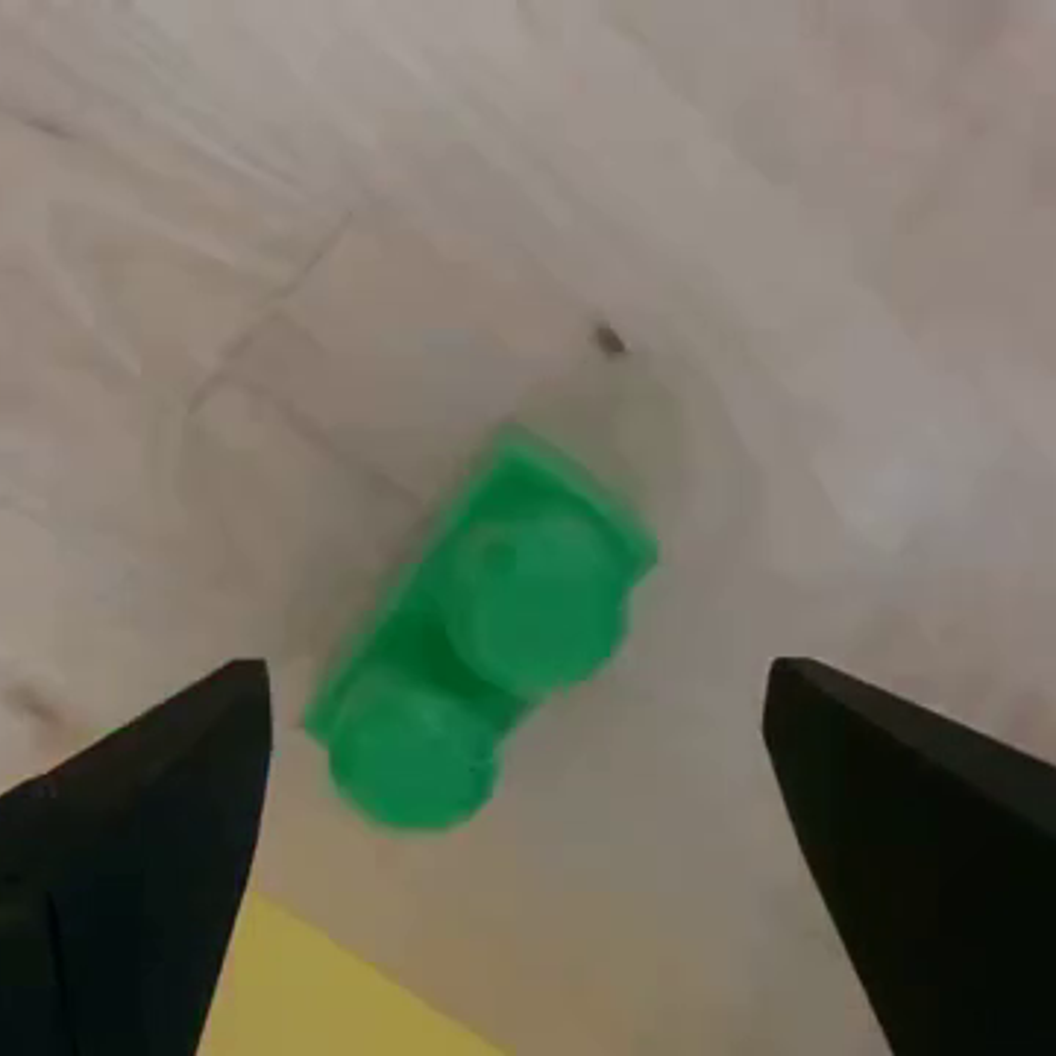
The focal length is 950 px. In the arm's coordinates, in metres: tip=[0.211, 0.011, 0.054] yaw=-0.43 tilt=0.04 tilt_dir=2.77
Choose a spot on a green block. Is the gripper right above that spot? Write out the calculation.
Green block: pixel (497, 626)
Where the gripper would land: (508, 570)
Gap right in the picture ≈ -0.002 m
Gap up in the picture ≈ -0.008 m
Picture right, in the arm's axes = (cos(yaw), sin(yaw)) = (cos(-0.43), sin(-0.43)) = (0.909, -0.417)
Picture up, in the arm's axes = (-sin(yaw), cos(yaw)) = (0.417, 0.909)
Move = gap right · picture right + gap up · picture up = -0.002 · (0.909, -0.417) + (-0.008) · (0.417, 0.909) = (-0.005, -0.006) m
Target = tip + move = (0.211, 0.011) + (-0.005, -0.006) = (0.206, 0.005) m
Distance to move = √((-0.005)² + (-0.006)²) = 0.008 m
Lined up (within 0.02 m)? 0.008 < 0.02, so yes
